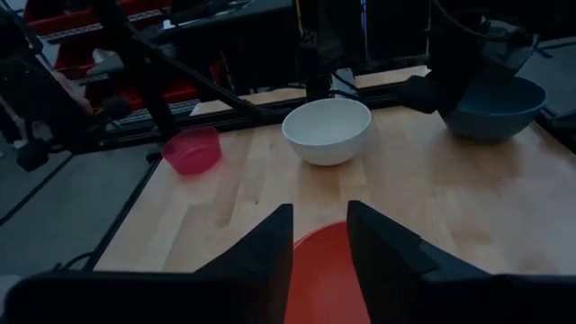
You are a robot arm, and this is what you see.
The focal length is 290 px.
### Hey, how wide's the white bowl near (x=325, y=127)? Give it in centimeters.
14.1 centimeters

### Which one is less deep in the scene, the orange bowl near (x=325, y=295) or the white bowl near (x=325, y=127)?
the orange bowl

